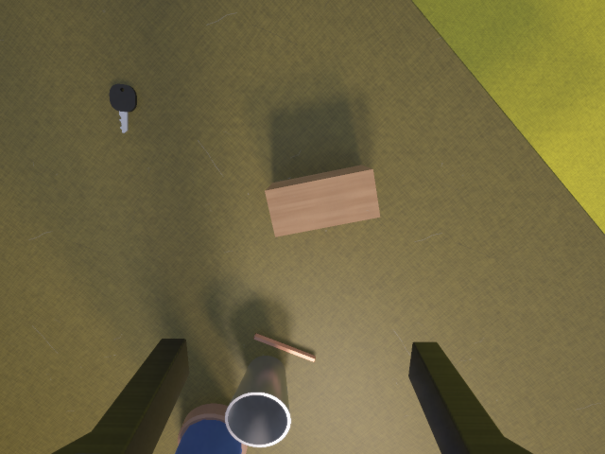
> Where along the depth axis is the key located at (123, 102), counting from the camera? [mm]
345
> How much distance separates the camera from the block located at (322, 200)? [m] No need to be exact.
0.30
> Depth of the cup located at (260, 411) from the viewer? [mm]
392
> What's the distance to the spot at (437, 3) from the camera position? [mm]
864
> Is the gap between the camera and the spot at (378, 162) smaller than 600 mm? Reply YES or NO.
YES
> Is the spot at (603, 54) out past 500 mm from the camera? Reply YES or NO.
YES
